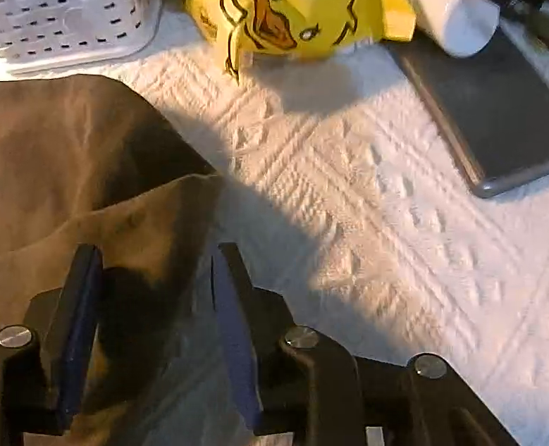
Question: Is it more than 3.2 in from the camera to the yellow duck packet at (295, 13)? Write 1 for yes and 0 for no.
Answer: 1

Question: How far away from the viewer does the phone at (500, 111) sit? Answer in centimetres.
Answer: 15.7

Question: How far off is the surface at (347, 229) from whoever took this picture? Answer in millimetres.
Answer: 148

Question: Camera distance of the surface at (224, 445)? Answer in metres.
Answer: 0.116

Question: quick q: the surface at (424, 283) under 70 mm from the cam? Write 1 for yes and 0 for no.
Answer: 0

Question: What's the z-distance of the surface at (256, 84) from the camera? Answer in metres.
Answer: 0.182

